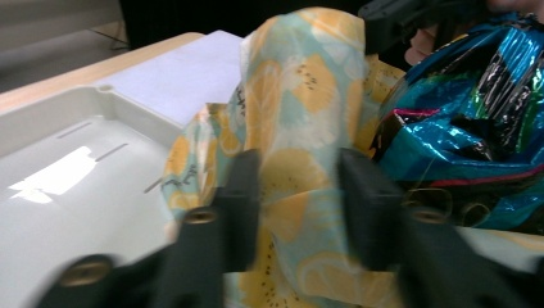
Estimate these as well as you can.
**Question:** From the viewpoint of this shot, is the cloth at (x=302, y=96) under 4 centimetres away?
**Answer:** no

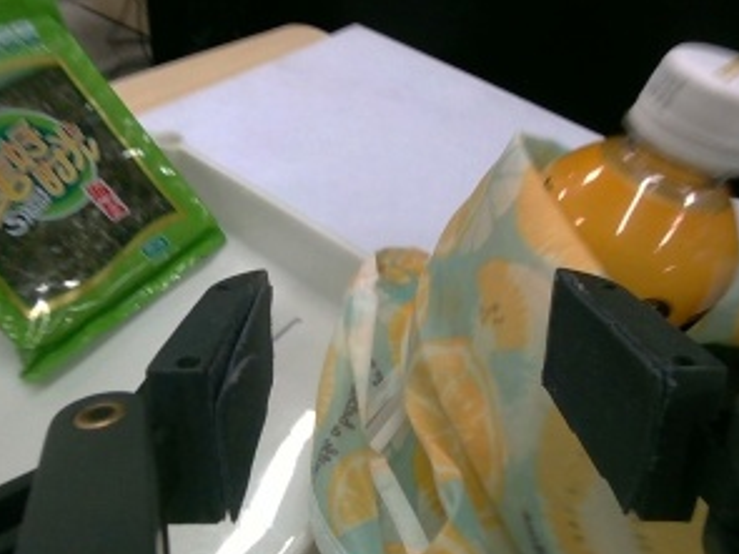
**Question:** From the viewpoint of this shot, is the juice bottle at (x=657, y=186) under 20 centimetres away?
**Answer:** yes

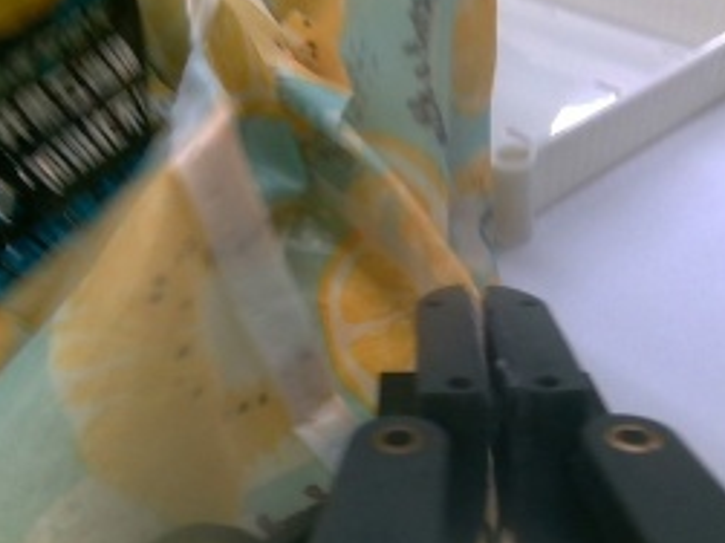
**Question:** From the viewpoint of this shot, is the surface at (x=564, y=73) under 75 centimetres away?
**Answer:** yes

